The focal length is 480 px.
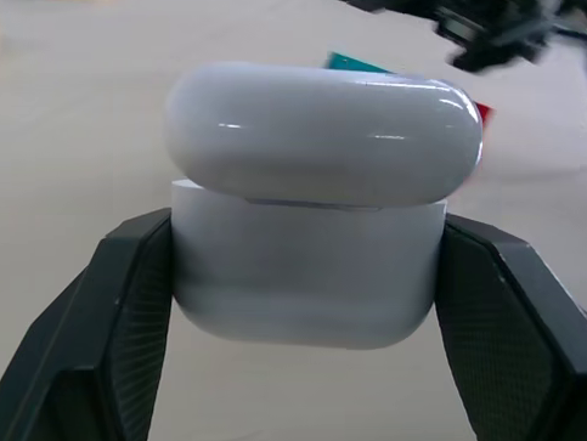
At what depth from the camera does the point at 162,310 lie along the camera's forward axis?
83mm

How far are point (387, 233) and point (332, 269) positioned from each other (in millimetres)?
11

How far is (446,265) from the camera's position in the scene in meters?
0.090

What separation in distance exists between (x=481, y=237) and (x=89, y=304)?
0.202ft

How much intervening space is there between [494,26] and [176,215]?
0.263m

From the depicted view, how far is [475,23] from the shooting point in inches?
11.19

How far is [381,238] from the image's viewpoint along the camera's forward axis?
0.084 meters

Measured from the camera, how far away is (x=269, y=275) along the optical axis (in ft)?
0.282

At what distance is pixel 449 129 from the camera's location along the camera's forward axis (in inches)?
2.93

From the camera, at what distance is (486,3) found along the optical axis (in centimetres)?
27.8

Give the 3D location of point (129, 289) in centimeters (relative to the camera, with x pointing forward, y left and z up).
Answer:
(6.7, 2.3, -1.0)

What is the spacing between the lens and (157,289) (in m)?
0.081

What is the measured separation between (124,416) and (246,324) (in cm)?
2.9

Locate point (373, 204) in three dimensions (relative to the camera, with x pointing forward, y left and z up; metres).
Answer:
(0.079, -0.013, 0.003)

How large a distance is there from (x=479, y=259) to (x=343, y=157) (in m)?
0.027

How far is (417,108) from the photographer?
75mm

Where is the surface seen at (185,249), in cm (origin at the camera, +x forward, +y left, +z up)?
(8.6, 2.0, -0.5)

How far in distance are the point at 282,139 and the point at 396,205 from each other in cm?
2.2
